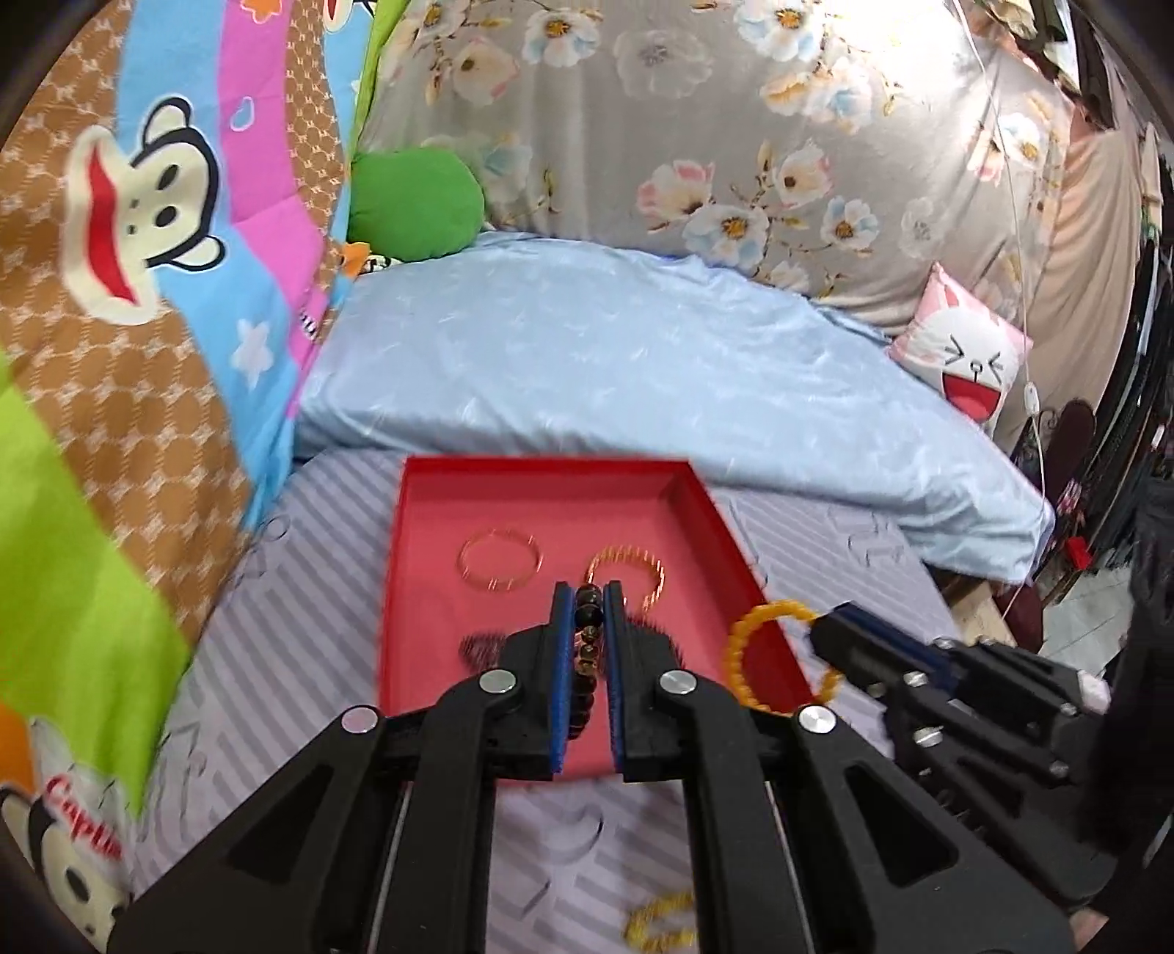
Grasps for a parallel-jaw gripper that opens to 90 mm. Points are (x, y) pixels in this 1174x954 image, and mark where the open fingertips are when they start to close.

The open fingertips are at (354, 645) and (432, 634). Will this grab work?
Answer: Yes

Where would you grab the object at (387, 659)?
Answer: [[377, 599], [414, 600]]

